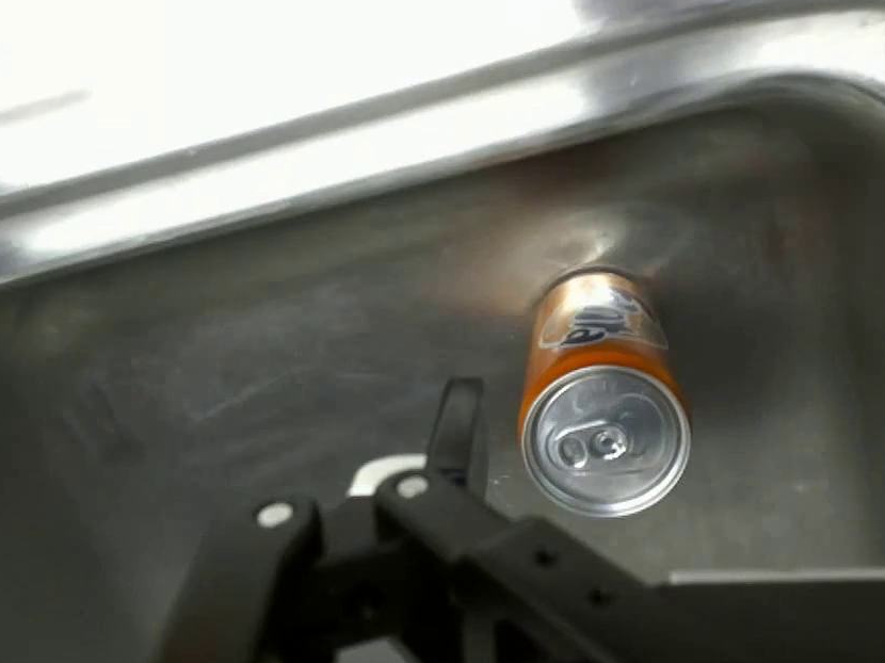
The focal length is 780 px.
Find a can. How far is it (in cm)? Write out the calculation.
Pixel: (605, 429)
Opposite edges: (519, 416), (670, 375)
Size in the image = sqrt((670 - 519)**2 + (416 - 375)**2) = 156 px
Actual size ~ 4.8 cm
Depth = focal length * actual size / size in the image = 780 * 4.8 / 156 = 24.0 cm
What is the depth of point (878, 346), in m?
0.298
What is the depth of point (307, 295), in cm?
32.3
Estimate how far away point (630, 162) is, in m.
0.303
